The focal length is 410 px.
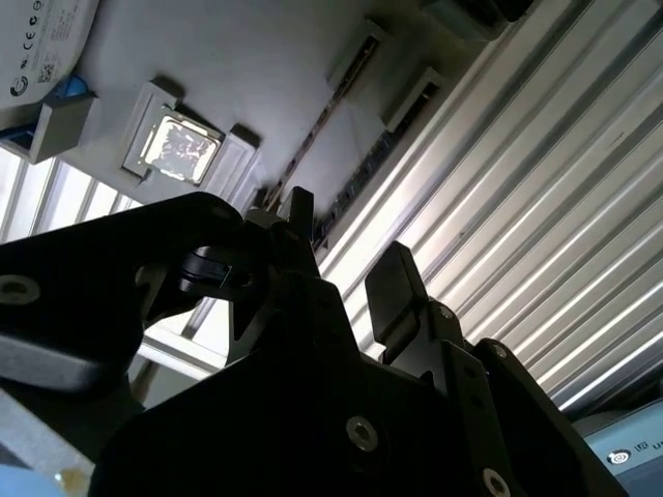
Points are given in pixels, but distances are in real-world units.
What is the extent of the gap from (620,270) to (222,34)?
0.954 feet

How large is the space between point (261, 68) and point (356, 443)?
0.659 ft

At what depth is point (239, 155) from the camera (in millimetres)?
228

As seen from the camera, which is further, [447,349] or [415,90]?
[415,90]

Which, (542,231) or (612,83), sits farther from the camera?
(542,231)

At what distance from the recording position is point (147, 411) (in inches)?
2.38

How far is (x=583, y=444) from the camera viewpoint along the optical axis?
0.086 m

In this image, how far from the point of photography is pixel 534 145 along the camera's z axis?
23.7 cm

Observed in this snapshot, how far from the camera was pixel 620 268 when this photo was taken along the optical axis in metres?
0.277

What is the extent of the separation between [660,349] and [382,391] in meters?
0.337

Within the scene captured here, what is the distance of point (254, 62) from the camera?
213 millimetres

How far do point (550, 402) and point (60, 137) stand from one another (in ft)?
0.797

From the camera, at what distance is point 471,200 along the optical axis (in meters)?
0.254

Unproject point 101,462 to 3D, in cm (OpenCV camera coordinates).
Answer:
(-2.9, 2.7, 5.2)

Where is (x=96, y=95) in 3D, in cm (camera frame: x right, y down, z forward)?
(-12.7, -8.3, 22.1)

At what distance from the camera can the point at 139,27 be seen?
20.5cm

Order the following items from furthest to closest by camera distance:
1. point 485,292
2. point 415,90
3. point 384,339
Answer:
point 485,292
point 415,90
point 384,339
